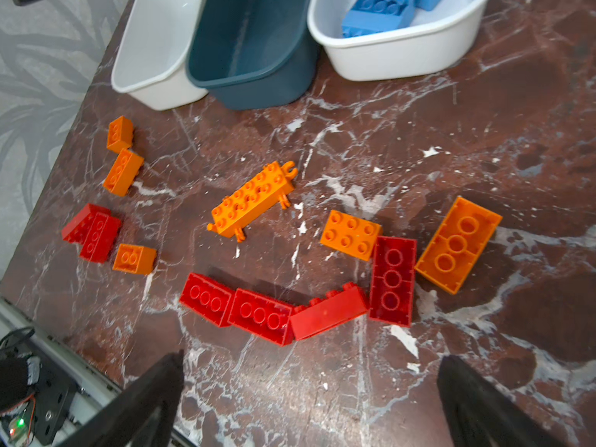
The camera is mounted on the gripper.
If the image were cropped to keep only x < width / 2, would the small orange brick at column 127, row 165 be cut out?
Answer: no
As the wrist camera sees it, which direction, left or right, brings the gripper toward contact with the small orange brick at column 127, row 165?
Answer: left
